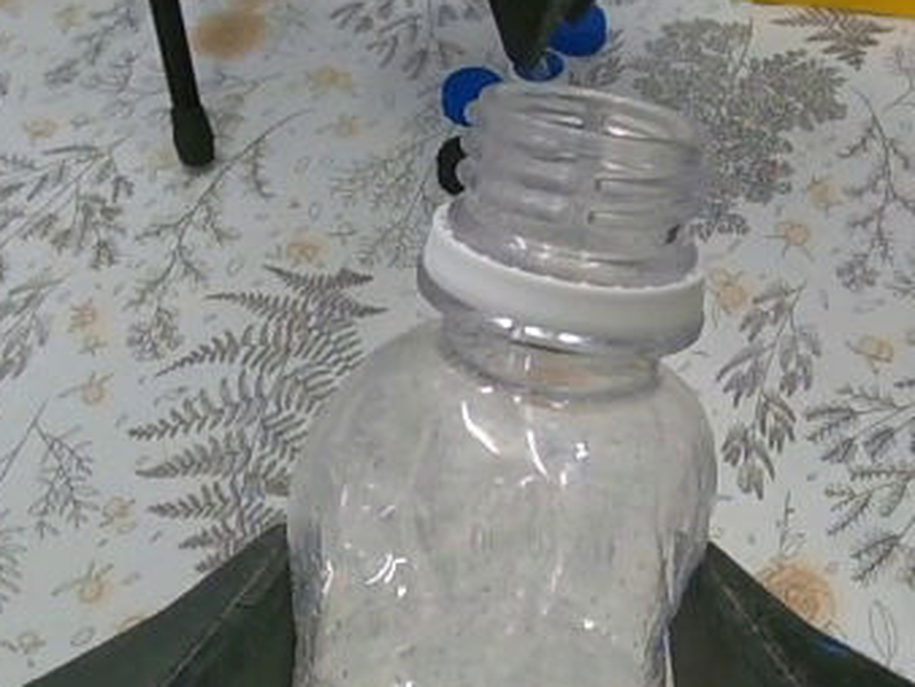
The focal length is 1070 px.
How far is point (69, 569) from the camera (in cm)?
38.6
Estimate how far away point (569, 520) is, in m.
0.120
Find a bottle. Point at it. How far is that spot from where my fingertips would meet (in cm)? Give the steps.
Where the fingertips would meet: at (494, 557), depth ≈ 14.9 cm
Bottle: at (504, 485), depth ≈ 11.9 cm
Ahead = object depth − fingertip depth = 11.9 − 14.9 = -3.0 cm
Right of the fingertips ≈ 0.1 cm
Down from the fingertips ≈ -1.2 cm
Total distance = √(ahead² + right² + down²) = √((-3.0)² + 0.1² + (-1.2)²) = 3.2 cm
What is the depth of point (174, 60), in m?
0.469
